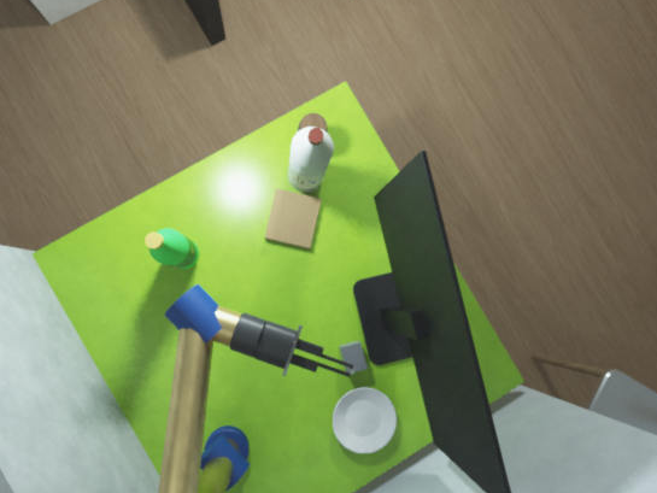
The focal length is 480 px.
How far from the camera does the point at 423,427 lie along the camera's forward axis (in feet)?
3.906

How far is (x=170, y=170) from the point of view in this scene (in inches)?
74.49

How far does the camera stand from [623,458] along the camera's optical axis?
0.833 metres

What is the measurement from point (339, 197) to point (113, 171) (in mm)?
1102

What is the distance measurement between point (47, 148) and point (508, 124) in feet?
6.188

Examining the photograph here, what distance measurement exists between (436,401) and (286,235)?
1.692 ft

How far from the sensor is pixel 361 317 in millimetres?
1190

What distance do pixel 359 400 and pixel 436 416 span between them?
0.229 m

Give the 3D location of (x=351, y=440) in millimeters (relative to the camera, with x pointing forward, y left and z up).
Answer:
(1155, -56, -476)

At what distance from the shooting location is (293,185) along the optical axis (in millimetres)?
1186

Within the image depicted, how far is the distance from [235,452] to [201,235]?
1.690ft

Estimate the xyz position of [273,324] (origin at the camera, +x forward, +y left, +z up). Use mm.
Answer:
(817, 96, -136)

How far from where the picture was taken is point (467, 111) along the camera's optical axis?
6.755ft

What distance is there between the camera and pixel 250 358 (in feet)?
3.801

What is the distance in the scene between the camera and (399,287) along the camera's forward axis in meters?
1.070

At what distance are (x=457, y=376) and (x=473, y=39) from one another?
1.730m

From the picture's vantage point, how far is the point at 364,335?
1.187 meters

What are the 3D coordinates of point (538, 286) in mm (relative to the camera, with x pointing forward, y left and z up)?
(2019, -872, -167)
